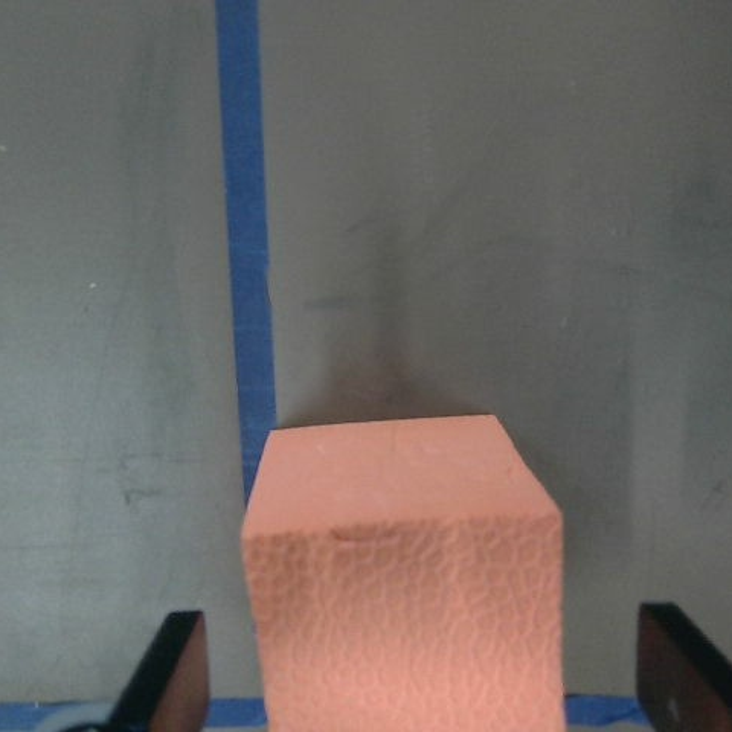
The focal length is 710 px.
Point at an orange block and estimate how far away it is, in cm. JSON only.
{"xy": [403, 540], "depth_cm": 12.9}
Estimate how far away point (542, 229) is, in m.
0.179
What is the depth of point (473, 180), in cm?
17.6
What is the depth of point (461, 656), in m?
0.133
